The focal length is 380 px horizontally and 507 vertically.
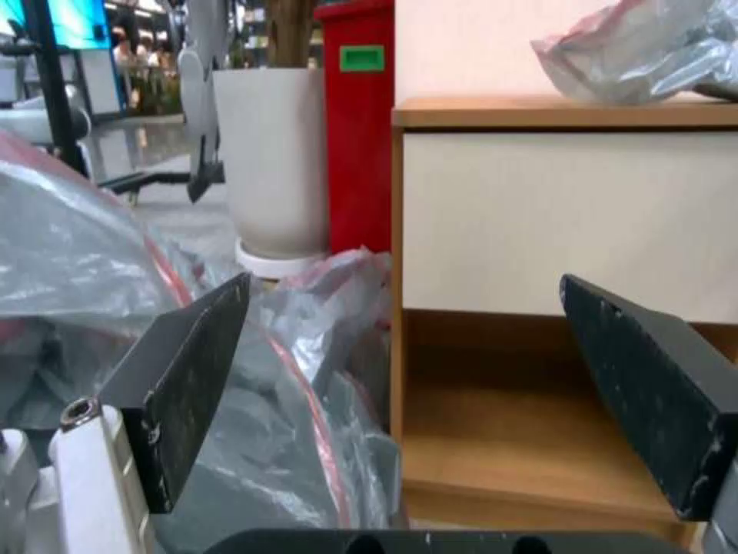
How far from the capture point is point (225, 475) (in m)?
0.350

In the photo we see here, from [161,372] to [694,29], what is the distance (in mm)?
467

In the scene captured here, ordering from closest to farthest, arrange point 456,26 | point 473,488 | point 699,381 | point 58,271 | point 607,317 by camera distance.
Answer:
1. point 699,381
2. point 607,317
3. point 58,271
4. point 473,488
5. point 456,26

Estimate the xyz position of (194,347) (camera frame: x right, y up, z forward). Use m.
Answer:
(-0.040, -0.012, 0.088)

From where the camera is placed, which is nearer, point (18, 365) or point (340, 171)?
point (18, 365)

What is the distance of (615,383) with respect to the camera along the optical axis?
0.098 meters

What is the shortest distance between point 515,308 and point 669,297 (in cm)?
15.4

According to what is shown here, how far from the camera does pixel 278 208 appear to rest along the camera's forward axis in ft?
3.377

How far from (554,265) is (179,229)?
5.608ft

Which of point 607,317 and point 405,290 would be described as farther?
point 405,290

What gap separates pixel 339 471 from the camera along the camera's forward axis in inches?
14.40

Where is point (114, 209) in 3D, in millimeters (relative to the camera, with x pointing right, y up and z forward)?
(-289, 60, 429)

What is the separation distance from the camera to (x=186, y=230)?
1.702 m

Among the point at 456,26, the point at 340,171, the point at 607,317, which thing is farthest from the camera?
the point at 340,171

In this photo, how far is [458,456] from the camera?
55.0cm

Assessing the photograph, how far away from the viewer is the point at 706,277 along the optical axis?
0.377m

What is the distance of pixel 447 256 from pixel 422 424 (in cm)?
27.4

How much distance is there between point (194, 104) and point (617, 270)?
132.7 centimetres

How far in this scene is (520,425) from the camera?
0.595m

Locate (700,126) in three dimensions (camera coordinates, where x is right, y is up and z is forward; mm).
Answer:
(308, 106, 344)

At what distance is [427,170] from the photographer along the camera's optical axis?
1.271 feet

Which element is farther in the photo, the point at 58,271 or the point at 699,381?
the point at 58,271

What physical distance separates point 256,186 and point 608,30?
0.864 metres
